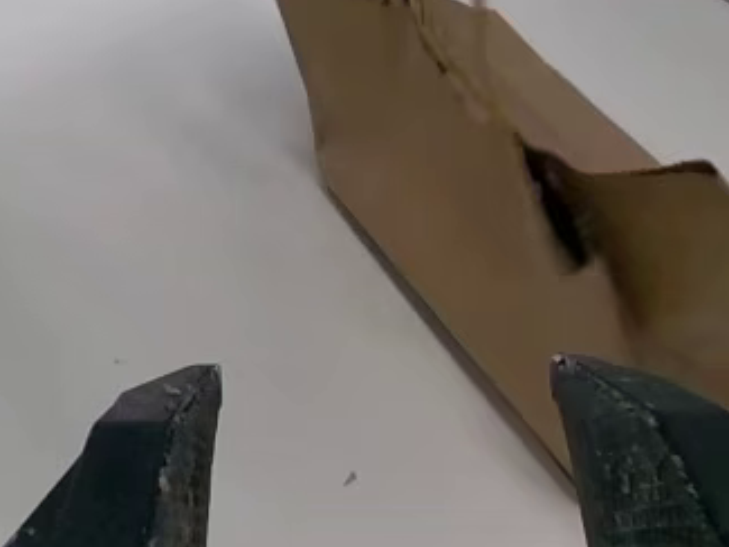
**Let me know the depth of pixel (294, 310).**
It's roughly 35.3 cm from the lens.

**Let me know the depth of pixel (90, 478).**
It's roughly 7.2 cm from the lens.

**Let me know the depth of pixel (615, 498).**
It's roughly 8.5 cm from the lens.

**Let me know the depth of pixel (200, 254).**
It's roughly 36.5 cm from the lens.

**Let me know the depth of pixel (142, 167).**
It's roughly 39.9 cm from the lens.

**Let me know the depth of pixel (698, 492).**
It's roughly 7.0 cm from the lens.

